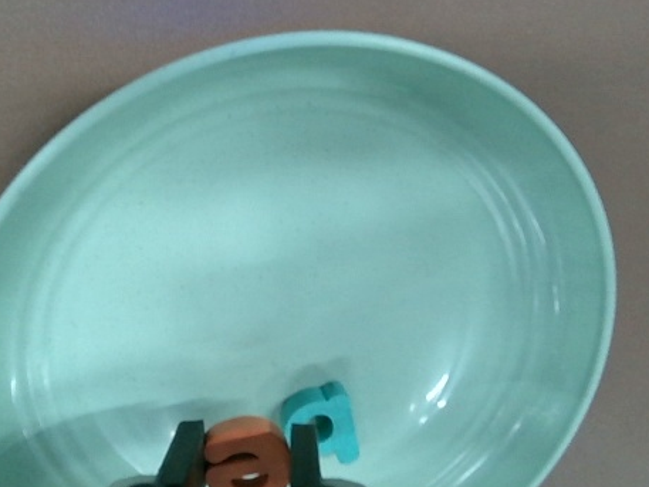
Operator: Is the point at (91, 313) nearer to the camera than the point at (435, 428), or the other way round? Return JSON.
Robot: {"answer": "point at (91, 313)"}
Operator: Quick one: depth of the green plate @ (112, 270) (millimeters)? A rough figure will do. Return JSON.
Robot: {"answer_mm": 151}
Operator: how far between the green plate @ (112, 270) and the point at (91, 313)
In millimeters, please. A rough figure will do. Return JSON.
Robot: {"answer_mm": 14}
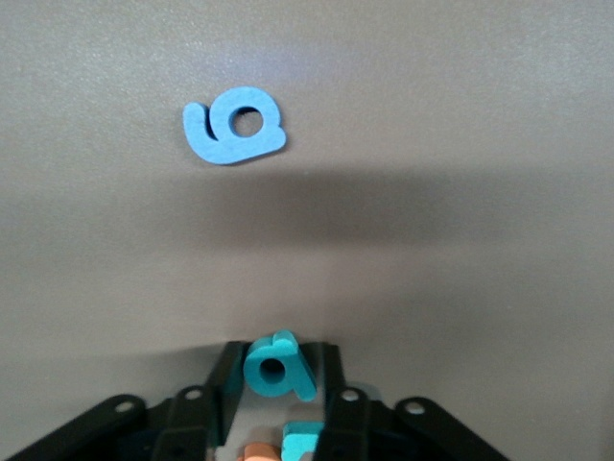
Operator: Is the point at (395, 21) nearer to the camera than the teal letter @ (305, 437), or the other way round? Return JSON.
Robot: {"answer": "point at (395, 21)"}
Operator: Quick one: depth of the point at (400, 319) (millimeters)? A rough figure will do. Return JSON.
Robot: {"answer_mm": 160}
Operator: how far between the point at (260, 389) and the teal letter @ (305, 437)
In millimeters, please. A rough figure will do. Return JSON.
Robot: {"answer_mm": 33}
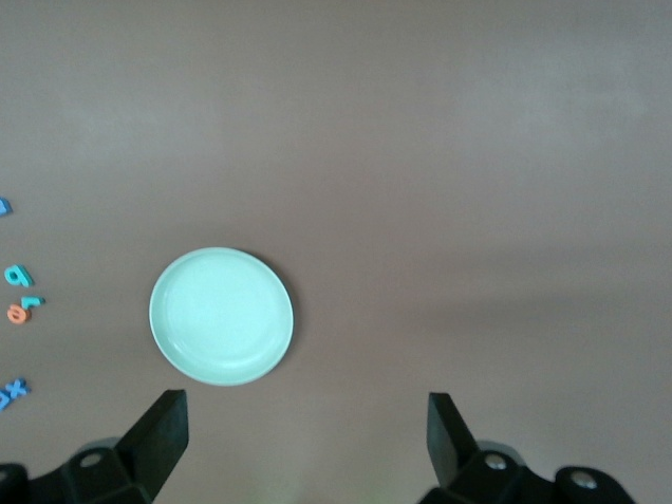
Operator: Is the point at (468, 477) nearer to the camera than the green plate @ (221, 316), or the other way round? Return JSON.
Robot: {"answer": "point at (468, 477)"}
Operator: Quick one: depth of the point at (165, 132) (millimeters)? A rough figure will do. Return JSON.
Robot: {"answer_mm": 540}
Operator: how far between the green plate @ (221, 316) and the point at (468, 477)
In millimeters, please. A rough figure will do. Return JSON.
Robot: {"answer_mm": 523}
